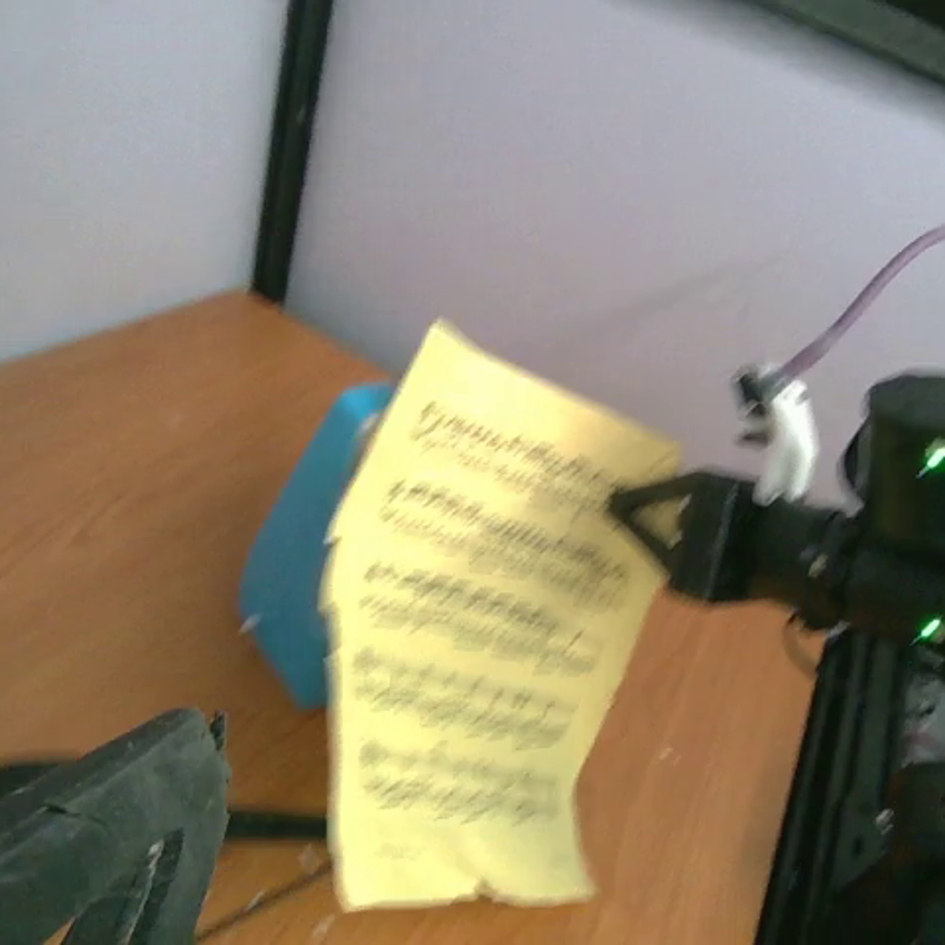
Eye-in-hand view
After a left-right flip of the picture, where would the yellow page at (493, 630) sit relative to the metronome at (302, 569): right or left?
left
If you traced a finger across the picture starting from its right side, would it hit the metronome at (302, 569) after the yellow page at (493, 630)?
yes
